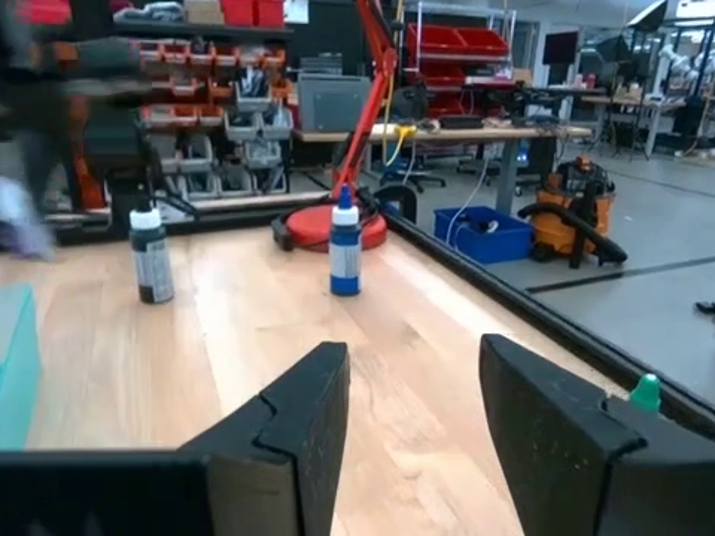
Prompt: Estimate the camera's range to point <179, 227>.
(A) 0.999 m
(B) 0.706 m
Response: (B)

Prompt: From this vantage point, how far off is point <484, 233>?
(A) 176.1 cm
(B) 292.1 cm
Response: (B)

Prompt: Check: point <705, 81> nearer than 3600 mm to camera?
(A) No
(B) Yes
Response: (A)

